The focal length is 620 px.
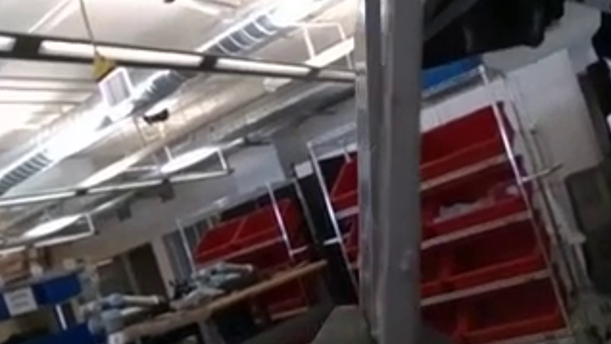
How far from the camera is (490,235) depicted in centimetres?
332.6

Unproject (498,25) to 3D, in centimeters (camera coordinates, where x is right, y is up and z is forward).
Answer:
(10.5, 7.9, 34.2)

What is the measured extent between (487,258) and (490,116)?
0.770 m

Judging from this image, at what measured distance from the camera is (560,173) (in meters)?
3.461

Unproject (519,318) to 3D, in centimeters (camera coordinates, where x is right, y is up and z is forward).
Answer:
(116.7, -79.4, 328.0)

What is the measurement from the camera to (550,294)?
3.208 meters

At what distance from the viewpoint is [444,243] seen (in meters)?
3.442

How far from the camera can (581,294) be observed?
332.7 centimetres

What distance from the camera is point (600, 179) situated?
3364mm

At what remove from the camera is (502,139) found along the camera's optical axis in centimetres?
330.8

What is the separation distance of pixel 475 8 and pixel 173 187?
5.297m

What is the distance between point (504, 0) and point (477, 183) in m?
3.144

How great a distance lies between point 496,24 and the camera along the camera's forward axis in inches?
13.45

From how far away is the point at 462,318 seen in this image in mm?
3428

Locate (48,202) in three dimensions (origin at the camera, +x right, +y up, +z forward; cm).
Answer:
(-219.7, -27.1, 539.5)

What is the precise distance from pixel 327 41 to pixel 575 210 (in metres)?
2.334
